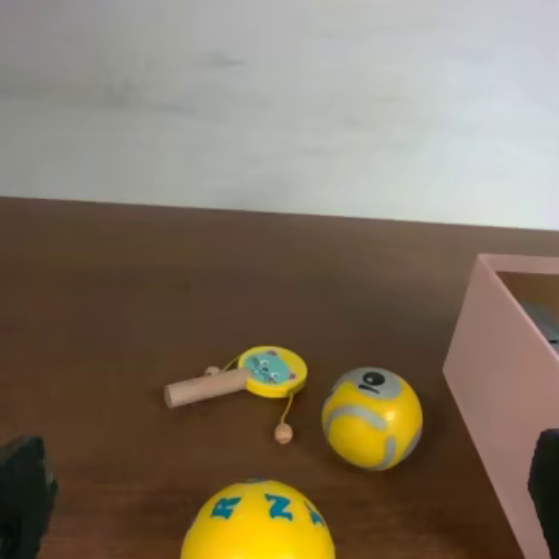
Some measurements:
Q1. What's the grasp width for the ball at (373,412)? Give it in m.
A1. roughly 0.053 metres

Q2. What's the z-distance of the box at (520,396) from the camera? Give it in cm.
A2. The depth is 27.2 centimetres.

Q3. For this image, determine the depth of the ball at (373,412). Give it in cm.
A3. Around 27.4 centimetres.

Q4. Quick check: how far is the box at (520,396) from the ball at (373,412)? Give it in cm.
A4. Around 8.0 centimetres, point to point.

